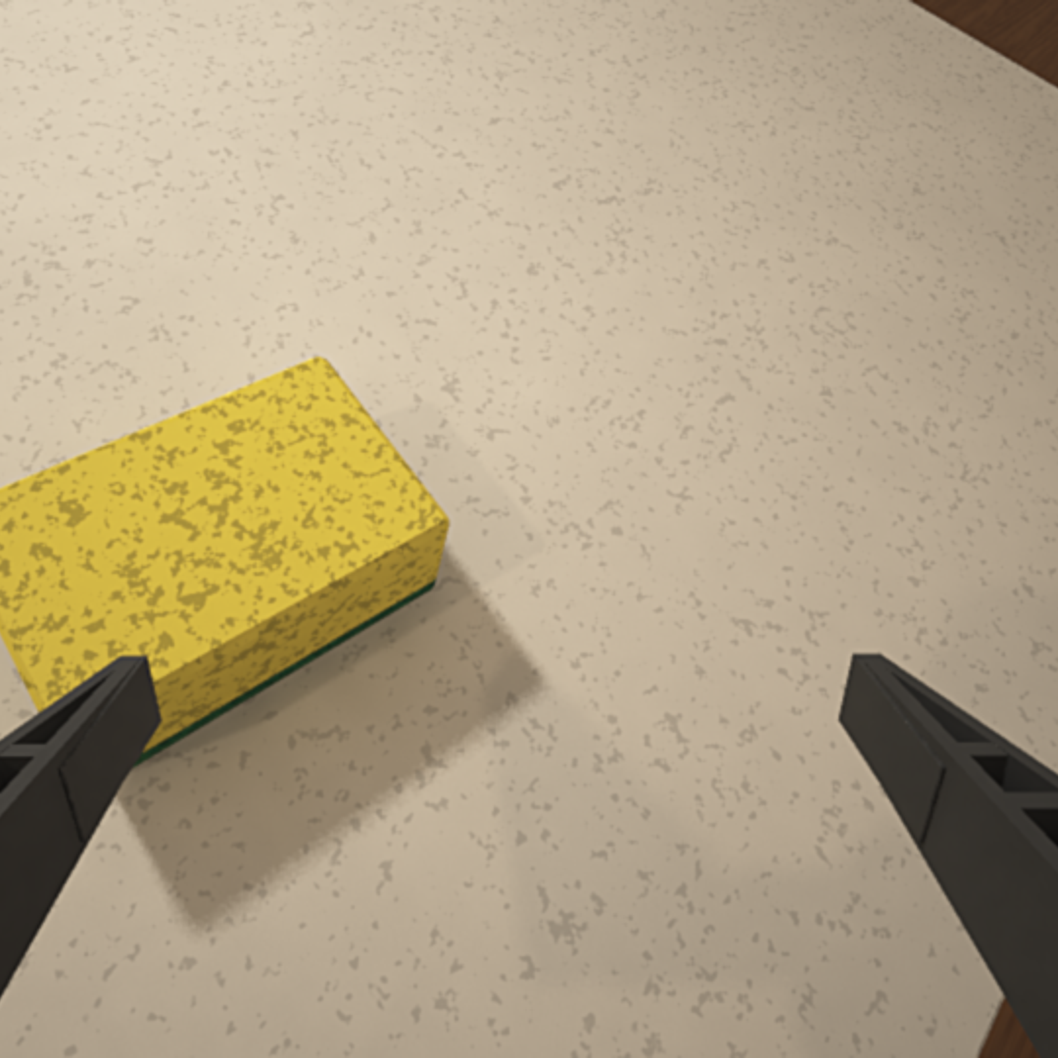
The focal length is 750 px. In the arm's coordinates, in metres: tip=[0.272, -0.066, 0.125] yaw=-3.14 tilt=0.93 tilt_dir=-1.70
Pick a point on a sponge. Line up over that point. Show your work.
Sponge: pixel (206, 547)
Going straight down, the gripper lands at: (436, 790)
Offset right in the picture: about -0.059 m
Offset up in the picture: about 0.046 m
Picture right, in the arm's axes = (cos(yaw), sin(yaw)) = (cos(-3.14), sin(-3.14)) = (-1.000, -0.002)
Picture up, in the arm's axes = (-sin(yaw), cos(yaw)) = (0.002, -1.000)
Move = offset right * picture right + offset up * picture up = -0.059 * (-1.000, -0.002) + 0.046 * (0.002, -1.000) = (0.059, -0.046) m
Goal = tip + move = (0.272, -0.066) + (0.059, -0.046) = (0.331, -0.112) m
Length of the move = sqrt(0.059^2 + (-0.046)^2) = 0.075 m
Lined up before the move (within 0.02 m)? 0.075 >= 0.02, so no
